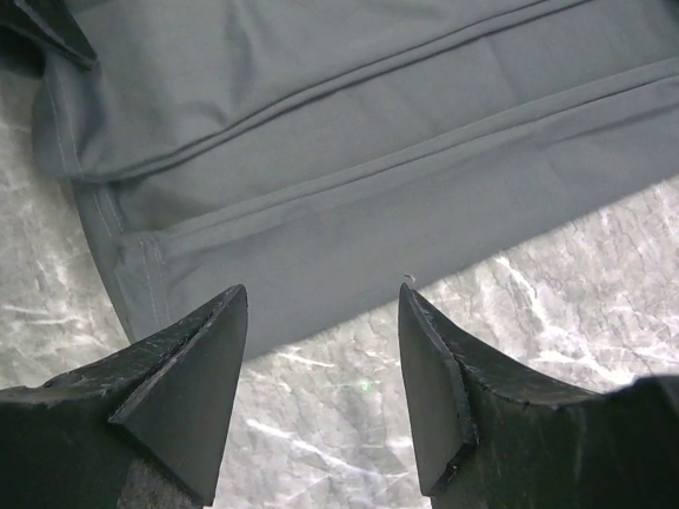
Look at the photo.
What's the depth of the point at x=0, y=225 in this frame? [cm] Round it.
about 25 centimeters

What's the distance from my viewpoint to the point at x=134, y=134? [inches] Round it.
about 10 inches

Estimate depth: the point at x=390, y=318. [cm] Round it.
about 27 centimeters

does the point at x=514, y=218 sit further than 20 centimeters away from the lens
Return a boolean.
true

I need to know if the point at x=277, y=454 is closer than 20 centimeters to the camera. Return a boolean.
false

